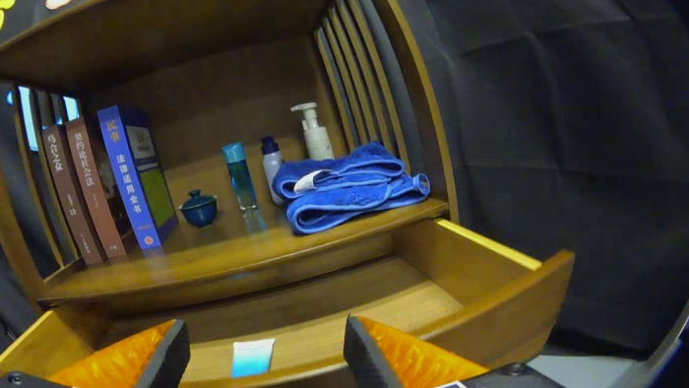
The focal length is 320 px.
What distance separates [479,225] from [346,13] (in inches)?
31.06

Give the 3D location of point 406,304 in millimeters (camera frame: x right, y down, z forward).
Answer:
(78, 145, 353)

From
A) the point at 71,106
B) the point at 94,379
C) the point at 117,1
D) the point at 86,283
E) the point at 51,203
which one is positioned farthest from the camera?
the point at 71,106

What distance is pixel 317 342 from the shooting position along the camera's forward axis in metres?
0.32

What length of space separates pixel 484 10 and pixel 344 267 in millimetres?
804

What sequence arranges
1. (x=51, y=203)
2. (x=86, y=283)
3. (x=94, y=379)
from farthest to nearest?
(x=51, y=203) > (x=86, y=283) > (x=94, y=379)

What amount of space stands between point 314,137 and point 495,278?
1.321 ft

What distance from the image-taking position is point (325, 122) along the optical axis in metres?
0.66

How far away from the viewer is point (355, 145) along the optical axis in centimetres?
64.9

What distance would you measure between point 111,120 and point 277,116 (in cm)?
32.7

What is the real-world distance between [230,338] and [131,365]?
0.977 ft

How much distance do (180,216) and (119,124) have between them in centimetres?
26.8

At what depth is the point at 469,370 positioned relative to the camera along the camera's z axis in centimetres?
8.6

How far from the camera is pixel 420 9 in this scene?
86.6 centimetres

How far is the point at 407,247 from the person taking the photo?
0.44 metres

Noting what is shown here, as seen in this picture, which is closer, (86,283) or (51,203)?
(86,283)

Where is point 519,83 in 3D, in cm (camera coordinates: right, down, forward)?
(46.2, -30.5, 68.4)

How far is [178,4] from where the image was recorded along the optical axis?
0.31 m

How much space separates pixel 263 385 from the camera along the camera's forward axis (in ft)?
0.52

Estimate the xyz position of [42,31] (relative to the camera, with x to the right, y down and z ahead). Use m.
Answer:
(-0.335, -0.230, 0.201)

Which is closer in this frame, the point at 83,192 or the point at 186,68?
the point at 83,192

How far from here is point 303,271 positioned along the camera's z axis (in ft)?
1.47

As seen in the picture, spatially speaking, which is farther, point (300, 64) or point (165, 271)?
point (300, 64)
